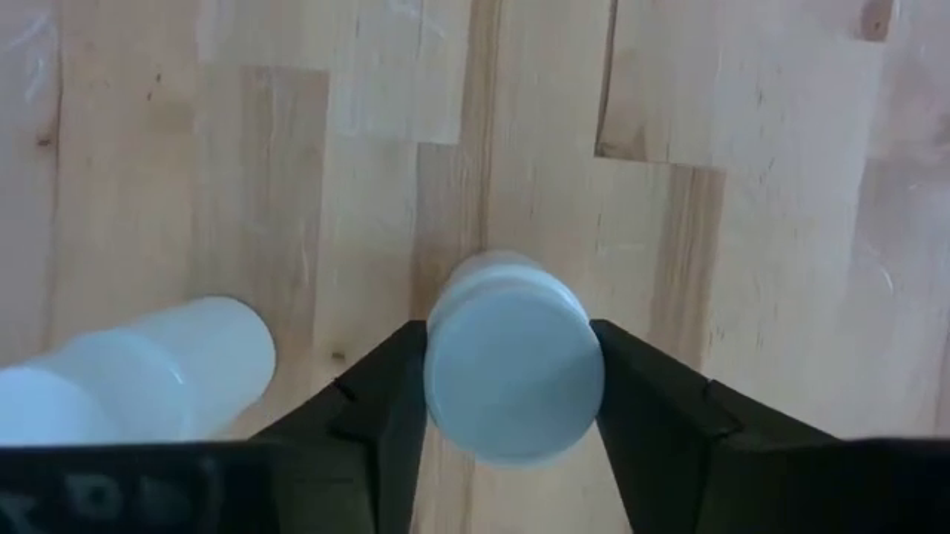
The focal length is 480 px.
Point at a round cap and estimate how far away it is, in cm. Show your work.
Pixel: (512, 355)
Edge pixels: (514, 282), (514, 465)
Size in the image = 465 - 282 = 183 px
Actual size ~ 3.5 cm
Distance = focal length * actual size / size in the image = 480 * 3.5 / 183 = 9.2 cm
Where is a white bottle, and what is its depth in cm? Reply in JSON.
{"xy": [150, 380], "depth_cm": 10.7}
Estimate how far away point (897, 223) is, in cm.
15.8
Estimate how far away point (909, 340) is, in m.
0.16
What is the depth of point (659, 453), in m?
0.07
